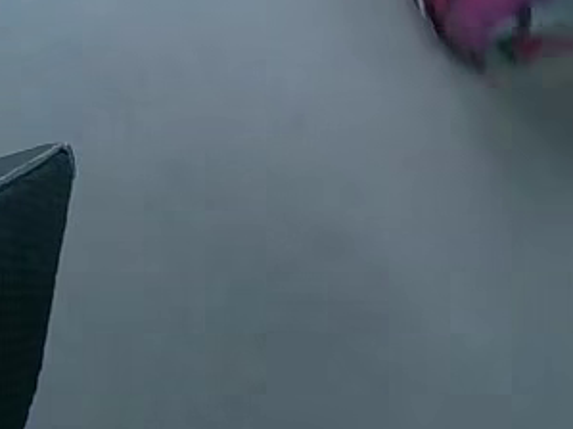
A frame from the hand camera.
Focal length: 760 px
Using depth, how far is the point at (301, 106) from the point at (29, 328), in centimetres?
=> ~8.7 cm
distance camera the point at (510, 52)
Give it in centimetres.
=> The point at (510, 52) sits about 15.2 cm away.
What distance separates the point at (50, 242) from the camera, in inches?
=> It's about 3.6 in away.
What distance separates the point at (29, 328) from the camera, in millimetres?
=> Around 84 mm.
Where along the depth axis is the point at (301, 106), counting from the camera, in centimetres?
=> The depth is 15.7 cm.
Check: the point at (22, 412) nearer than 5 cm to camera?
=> nope
